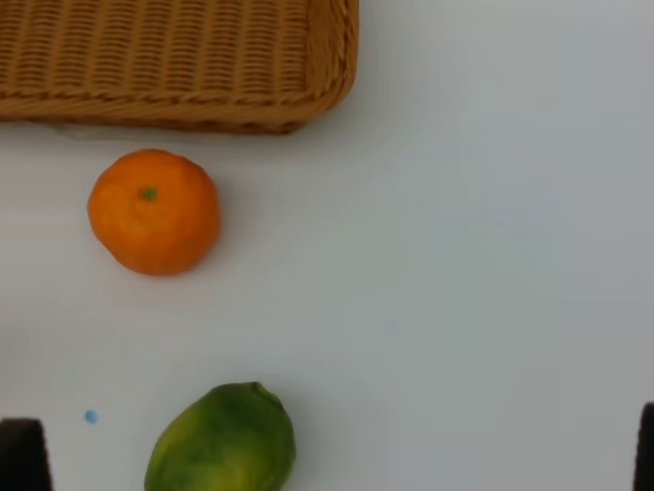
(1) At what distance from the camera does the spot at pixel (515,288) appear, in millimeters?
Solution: 455
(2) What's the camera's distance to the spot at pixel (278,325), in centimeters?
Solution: 44.0
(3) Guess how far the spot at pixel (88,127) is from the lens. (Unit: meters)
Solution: 0.494
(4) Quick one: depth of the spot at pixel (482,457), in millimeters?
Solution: 412
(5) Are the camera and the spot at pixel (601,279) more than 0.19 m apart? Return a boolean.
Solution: True
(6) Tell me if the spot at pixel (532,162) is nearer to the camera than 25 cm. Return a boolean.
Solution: False
